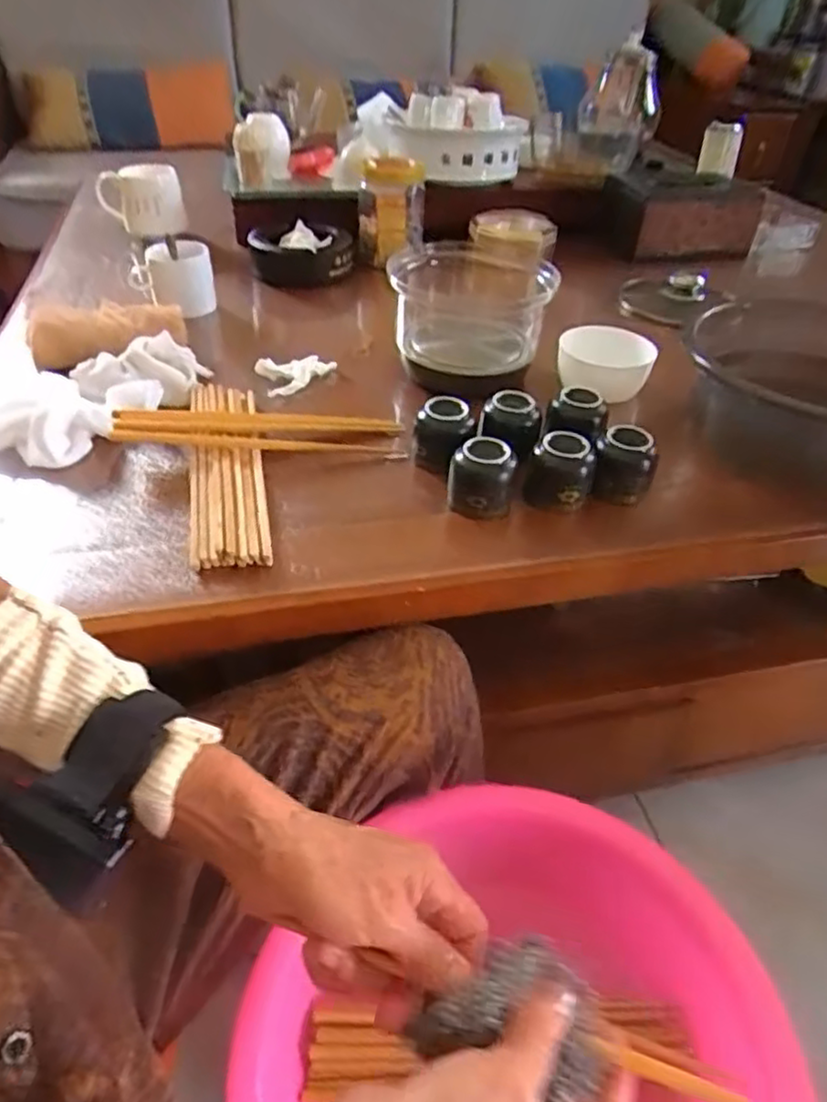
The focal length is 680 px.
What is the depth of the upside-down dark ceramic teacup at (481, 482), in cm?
53.2
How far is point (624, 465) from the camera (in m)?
0.537
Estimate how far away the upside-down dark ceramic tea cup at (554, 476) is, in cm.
54.2
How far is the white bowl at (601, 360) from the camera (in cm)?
70.6
